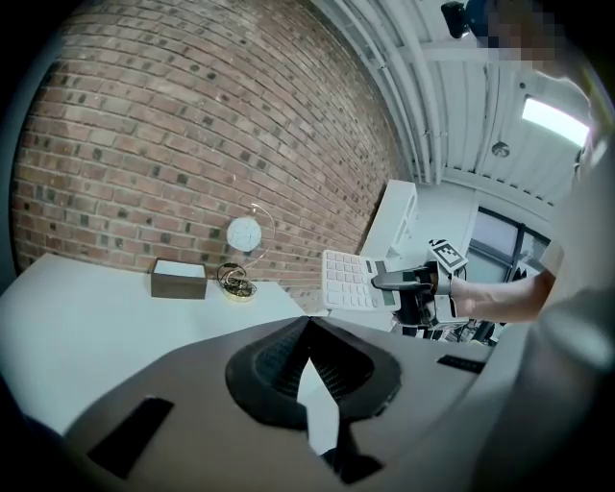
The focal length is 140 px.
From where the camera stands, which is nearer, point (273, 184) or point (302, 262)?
point (273, 184)

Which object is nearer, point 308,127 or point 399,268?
point 308,127

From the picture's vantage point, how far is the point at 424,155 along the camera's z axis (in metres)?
1.336

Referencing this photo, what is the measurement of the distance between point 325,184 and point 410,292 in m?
0.805

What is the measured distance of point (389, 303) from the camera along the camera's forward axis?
234 mm

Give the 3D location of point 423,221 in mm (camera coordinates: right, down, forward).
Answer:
(1783, -373, 1898)

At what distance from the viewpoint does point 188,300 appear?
428mm

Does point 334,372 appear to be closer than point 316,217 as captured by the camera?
Yes

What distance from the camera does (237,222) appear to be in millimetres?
498

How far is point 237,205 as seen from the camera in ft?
1.933

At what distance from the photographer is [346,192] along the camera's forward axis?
1037mm

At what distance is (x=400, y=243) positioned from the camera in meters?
1.482

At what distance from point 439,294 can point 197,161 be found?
0.784m

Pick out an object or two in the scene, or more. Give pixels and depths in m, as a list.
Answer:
- calculator [355,280]: 0.256 m

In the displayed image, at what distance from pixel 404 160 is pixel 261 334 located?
2.376 m

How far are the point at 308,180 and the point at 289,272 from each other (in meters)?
0.594

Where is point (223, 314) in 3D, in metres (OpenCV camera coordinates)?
(-0.312, 0.255, 0.458)

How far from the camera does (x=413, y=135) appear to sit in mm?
1187
